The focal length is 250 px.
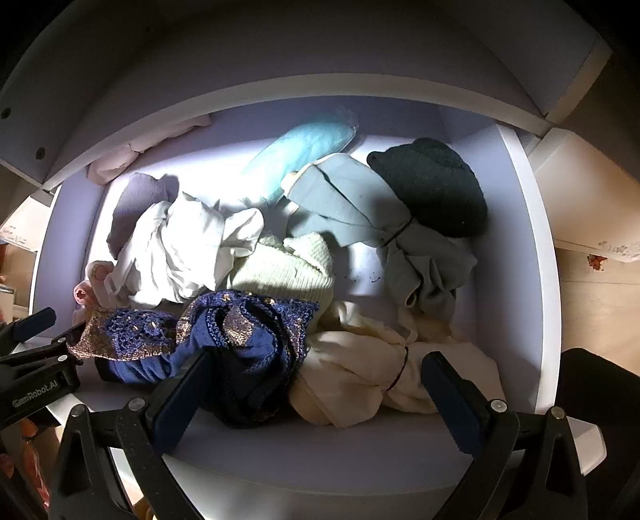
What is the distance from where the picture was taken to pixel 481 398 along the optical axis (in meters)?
0.067

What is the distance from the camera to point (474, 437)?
57 millimetres

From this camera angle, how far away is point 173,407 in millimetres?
67

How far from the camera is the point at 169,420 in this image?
62 mm

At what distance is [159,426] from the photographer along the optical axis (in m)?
0.055

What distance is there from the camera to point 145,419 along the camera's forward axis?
55mm
